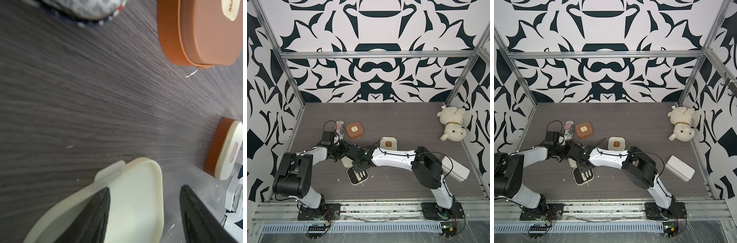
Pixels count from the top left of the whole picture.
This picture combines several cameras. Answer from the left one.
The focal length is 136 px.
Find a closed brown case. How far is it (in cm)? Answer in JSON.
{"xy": [206, 31], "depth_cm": 9.0}
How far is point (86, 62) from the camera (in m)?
0.07
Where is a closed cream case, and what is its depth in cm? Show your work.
Position in the image: (225, 148)
Edges: (214, 177), (234, 119)
Apparent span = sqrt((234 - 214)**2 + (177 - 119)**2) = 61 px
Real span ~ 10.1 cm
Depth = focal length * real span / apparent span = 136 * 10.1 / 61 = 22.5 cm
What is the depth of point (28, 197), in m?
0.07
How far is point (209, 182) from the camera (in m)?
0.30
